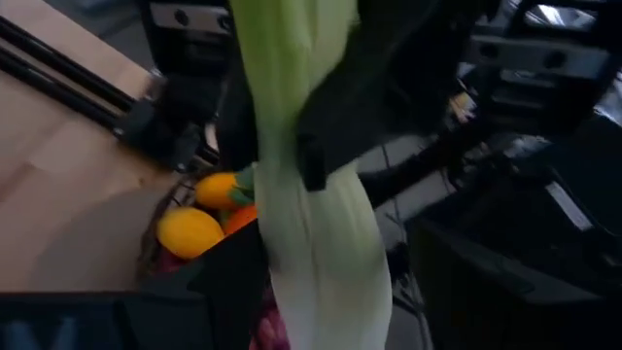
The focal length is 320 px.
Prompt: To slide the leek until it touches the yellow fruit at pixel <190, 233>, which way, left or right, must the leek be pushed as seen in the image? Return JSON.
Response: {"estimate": "left"}

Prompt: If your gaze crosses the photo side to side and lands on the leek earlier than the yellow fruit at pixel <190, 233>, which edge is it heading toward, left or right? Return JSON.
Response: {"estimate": "left"}

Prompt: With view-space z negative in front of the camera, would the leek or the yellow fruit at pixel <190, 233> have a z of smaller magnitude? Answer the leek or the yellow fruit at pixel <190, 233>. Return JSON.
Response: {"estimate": "the leek"}

